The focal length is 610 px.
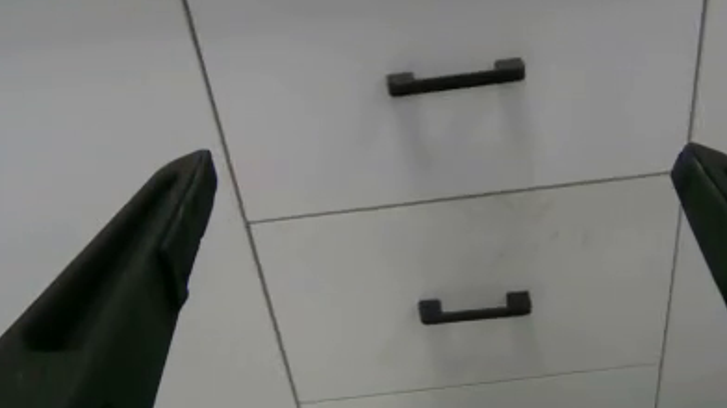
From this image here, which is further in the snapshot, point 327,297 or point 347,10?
point 327,297

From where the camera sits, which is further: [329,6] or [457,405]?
[457,405]

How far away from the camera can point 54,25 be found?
1.444 ft

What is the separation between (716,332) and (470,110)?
340 millimetres

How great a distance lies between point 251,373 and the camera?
1.934 feet

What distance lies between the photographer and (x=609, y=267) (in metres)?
0.524

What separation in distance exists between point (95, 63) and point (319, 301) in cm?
26.1

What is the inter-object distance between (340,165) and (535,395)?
1.036 feet

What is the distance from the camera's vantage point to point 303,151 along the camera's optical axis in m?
0.479

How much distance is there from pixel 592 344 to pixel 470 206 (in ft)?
0.651

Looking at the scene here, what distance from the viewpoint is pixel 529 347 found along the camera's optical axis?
56.9cm

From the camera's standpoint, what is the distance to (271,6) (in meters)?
0.428

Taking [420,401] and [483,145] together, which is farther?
[420,401]

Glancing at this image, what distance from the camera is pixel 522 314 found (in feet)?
1.718

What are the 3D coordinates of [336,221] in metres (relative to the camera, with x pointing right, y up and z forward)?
(-0.021, -0.015, 0.508)

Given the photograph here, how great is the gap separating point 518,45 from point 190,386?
0.436m

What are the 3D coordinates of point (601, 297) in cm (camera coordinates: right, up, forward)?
(21.8, -8.6, 54.0)

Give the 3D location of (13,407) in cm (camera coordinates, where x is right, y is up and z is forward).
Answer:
(-4.1, -2.4, 7.5)

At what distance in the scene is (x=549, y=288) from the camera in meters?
0.536

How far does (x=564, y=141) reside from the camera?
0.468 m

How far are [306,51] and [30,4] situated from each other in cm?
19.0
